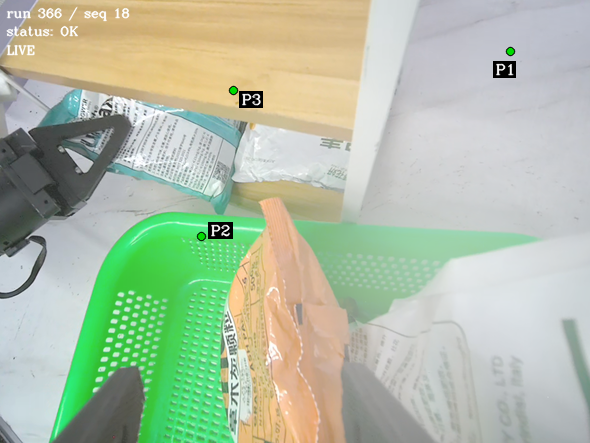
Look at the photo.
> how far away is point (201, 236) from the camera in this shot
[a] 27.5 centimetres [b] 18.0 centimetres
a
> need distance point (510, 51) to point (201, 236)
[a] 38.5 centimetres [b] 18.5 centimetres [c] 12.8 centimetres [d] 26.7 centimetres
a
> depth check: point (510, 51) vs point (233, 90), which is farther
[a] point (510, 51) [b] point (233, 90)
a
